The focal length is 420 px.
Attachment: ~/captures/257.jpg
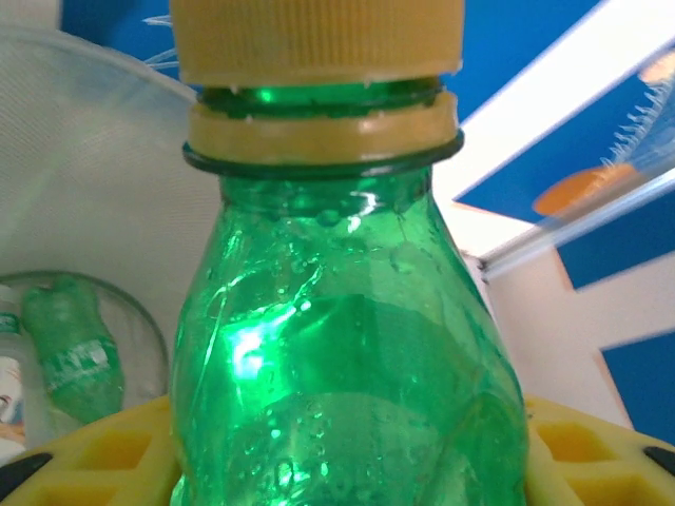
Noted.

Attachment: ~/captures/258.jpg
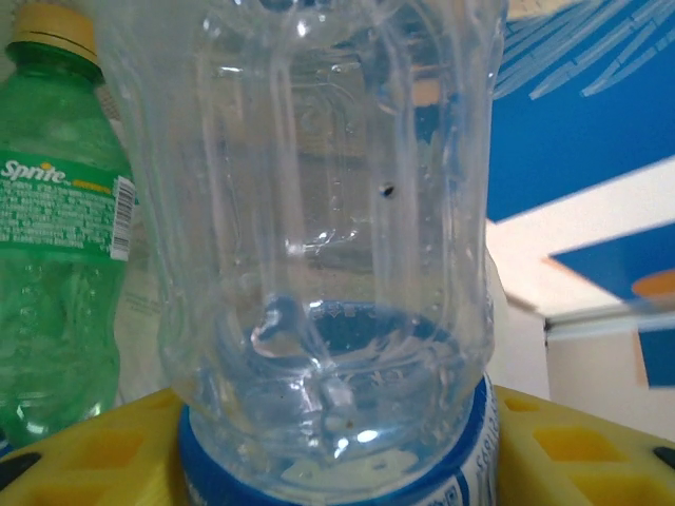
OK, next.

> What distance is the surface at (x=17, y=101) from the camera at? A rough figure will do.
14 cm.
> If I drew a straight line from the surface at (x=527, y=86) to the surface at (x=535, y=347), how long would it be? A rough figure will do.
55 cm.
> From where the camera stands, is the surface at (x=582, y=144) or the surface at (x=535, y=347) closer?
The surface at (x=582, y=144).
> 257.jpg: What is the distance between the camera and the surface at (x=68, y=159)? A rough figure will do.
28 cm.
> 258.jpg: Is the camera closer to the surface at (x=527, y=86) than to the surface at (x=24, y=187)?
No.
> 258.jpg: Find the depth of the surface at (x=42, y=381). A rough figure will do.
14 cm.
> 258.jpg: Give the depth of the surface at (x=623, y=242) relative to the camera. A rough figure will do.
54 cm.
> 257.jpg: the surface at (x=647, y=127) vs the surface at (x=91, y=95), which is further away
The surface at (x=647, y=127).
